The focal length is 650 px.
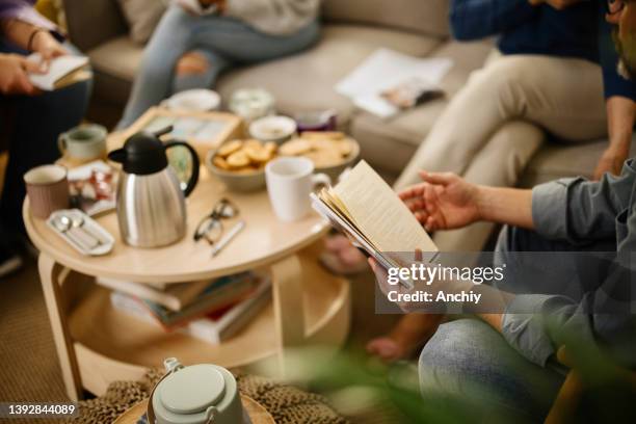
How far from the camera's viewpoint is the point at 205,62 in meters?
2.26

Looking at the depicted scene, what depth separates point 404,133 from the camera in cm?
196

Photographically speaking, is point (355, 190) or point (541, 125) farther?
point (541, 125)

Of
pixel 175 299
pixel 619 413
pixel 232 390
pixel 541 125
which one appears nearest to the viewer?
pixel 619 413

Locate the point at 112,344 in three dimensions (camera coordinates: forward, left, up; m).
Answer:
(1.50, 0.48, -0.31)

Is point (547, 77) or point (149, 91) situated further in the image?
point (149, 91)

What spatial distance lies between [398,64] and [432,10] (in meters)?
0.33

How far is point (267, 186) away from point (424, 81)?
92cm

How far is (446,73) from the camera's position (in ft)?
7.37

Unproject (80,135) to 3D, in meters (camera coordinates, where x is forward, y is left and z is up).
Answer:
(1.60, 0.59, 0.19)

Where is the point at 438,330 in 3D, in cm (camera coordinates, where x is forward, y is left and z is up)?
(105, -20, -19)

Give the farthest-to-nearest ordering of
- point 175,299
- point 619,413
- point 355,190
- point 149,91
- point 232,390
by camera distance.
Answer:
point 149,91, point 175,299, point 355,190, point 232,390, point 619,413

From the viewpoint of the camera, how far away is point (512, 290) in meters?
1.09

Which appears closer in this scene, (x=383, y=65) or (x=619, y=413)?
(x=619, y=413)

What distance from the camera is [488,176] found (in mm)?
1574

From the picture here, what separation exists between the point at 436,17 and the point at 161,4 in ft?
3.48

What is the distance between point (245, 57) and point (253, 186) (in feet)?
3.21

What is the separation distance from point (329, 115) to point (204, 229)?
1.90 ft

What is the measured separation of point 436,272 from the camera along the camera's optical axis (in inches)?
38.9

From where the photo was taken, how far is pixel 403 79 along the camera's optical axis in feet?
7.27

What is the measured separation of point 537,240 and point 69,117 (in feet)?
4.65

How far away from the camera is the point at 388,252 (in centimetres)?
103

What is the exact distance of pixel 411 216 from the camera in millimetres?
1137
